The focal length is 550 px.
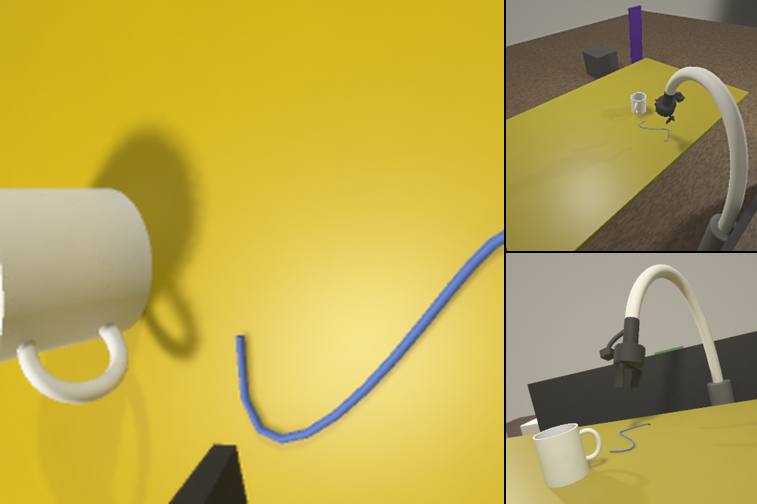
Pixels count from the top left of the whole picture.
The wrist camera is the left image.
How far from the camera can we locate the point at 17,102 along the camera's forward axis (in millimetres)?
399

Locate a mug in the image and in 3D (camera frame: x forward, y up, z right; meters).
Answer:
(47,279), at (0.252, -0.011, -0.098)

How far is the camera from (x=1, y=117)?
418 millimetres

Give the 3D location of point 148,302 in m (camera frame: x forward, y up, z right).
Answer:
(0.310, -0.027, -0.059)

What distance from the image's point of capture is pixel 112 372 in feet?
0.905

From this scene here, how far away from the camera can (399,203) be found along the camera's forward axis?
215mm

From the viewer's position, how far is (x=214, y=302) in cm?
27.9

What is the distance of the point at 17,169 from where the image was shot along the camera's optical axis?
399 mm

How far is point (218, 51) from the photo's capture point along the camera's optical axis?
0.271 m

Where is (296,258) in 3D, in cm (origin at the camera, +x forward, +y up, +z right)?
(24.7, -0.3, 2.0)

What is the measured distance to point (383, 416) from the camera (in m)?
0.224
